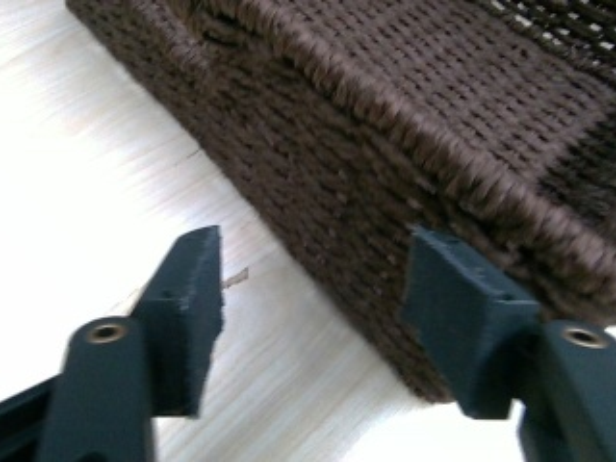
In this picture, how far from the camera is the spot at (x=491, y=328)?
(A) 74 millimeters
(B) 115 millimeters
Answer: (A) 74 millimeters
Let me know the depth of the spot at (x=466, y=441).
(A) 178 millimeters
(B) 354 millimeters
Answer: (A) 178 millimeters
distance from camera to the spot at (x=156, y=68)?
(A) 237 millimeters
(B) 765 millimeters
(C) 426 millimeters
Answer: (A) 237 millimeters
